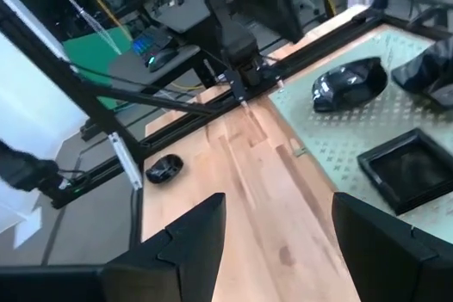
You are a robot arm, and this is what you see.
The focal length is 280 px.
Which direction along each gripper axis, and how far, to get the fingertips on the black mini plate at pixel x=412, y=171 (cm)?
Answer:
12.0 cm to the right; 3.9 cm down; 11.8 cm forward.
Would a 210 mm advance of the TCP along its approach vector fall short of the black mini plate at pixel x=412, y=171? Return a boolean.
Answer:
False
